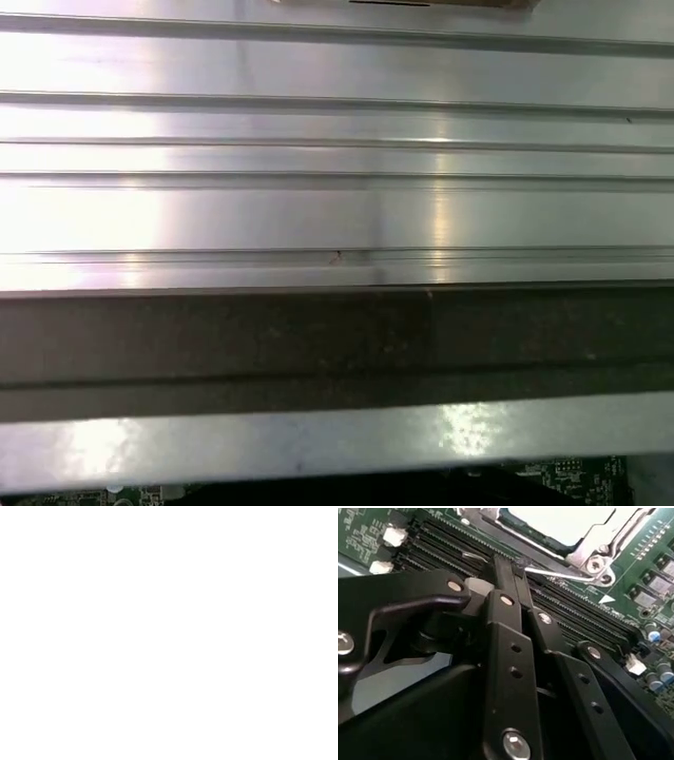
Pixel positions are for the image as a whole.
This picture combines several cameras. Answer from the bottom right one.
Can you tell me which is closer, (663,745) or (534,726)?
(534,726)

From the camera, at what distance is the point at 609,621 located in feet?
0.649

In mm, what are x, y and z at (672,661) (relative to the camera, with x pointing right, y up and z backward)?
(99, -16, -219)

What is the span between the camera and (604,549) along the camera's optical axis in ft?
0.576

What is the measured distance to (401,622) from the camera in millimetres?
97

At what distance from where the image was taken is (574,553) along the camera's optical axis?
0.173m

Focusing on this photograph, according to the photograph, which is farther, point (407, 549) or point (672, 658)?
point (672, 658)

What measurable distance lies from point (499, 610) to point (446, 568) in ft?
0.275

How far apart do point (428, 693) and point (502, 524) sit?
0.371 feet

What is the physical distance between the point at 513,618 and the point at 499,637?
0.73 inches

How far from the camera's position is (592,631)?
0.205 meters

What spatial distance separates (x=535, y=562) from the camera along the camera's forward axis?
183mm

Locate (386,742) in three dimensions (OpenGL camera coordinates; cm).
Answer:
(-2.1, -1.9, -6.2)

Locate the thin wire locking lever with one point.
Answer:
[565, 577]

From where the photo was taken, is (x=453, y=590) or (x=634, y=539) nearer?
(x=453, y=590)

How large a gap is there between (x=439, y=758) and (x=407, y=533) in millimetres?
126

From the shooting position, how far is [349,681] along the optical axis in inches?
2.75

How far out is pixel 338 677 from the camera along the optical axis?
0.220 feet
